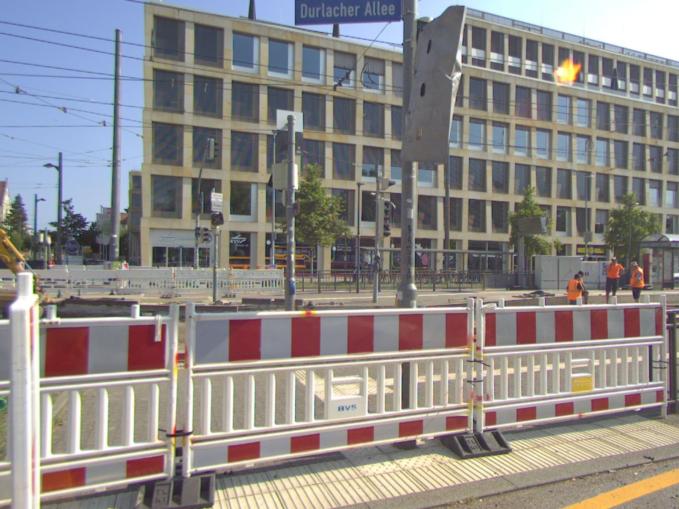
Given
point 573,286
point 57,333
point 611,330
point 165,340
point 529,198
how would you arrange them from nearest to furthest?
point 611,330
point 165,340
point 57,333
point 573,286
point 529,198

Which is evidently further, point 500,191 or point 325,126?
point 500,191

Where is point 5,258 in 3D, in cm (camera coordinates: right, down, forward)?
(-948, 10, 1324)

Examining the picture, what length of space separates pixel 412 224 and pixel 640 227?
19.8 metres

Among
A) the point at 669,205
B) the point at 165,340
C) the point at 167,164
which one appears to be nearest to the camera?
the point at 165,340

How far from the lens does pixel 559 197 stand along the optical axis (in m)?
47.1

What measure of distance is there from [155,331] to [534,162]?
140ft

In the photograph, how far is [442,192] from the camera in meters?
36.3

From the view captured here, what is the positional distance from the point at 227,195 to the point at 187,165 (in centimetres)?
351

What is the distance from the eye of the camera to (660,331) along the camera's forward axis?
416 centimetres

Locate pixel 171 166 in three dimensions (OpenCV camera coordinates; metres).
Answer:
(-12.24, -6.15, 33.80)

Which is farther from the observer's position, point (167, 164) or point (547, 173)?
point (547, 173)

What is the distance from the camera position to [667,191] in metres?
53.7

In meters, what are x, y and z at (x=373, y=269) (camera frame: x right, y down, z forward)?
(1.26, 0.53, 16.91)

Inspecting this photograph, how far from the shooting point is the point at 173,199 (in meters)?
34.2

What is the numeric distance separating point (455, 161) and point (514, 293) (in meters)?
26.9

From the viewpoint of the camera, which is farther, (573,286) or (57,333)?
(573,286)

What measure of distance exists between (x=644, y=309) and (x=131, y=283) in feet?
57.9

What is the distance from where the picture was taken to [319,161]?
38.1m

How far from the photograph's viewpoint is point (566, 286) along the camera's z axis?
16136mm

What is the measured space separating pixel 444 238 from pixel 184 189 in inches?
794

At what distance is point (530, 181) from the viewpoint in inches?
1800

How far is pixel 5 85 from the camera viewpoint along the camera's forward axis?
2533 millimetres
